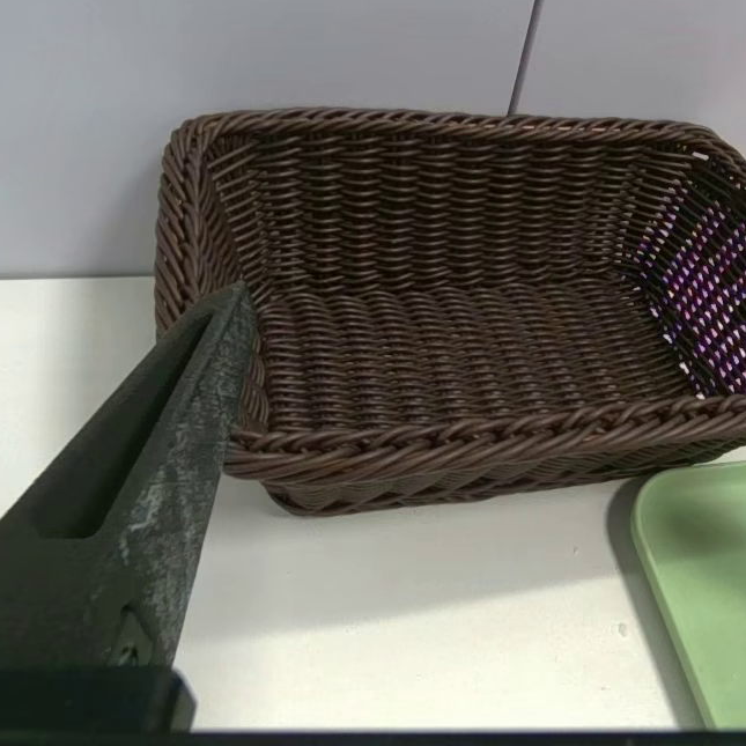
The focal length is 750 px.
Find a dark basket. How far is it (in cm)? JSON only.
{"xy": [472, 295], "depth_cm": 43.4}
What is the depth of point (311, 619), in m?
0.299
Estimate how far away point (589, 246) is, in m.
0.450
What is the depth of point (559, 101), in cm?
39.1
